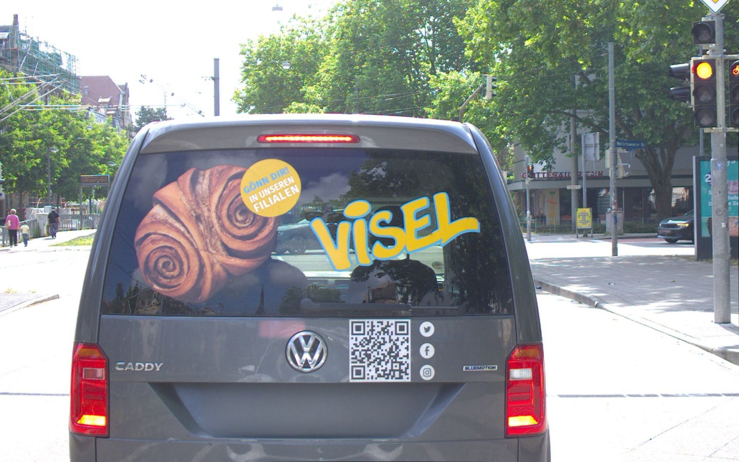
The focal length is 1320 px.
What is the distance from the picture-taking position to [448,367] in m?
4.20

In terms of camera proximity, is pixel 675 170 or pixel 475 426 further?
pixel 675 170

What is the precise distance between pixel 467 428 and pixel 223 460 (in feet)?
2.57

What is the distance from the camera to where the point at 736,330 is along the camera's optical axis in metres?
15.3

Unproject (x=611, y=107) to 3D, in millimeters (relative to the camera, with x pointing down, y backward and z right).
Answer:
(-6254, -70025, 12967)

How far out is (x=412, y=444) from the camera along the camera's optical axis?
418 cm

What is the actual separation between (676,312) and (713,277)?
7106mm

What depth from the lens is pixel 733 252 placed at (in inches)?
1176

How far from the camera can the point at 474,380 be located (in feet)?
13.8

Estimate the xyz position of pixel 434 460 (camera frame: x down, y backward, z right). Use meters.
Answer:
(0.75, -4.28, 0.22)

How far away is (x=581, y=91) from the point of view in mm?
73431

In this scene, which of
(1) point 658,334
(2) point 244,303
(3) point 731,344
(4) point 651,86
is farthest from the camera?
(4) point 651,86

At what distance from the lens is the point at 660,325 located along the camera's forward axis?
16.4 m

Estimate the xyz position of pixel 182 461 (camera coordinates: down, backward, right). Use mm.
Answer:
(743, -4196, -587)

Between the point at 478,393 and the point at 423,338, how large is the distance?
25 cm

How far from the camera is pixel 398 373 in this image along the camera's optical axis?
4211 millimetres

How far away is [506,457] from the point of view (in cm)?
426

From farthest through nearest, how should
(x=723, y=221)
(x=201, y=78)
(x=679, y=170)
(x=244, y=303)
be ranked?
1. (x=679, y=170)
2. (x=201, y=78)
3. (x=723, y=221)
4. (x=244, y=303)

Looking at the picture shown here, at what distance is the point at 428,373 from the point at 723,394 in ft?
23.6

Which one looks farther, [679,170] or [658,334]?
[679,170]

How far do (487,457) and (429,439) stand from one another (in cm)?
23

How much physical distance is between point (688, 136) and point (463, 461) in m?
73.3

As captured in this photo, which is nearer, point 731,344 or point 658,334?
point 731,344
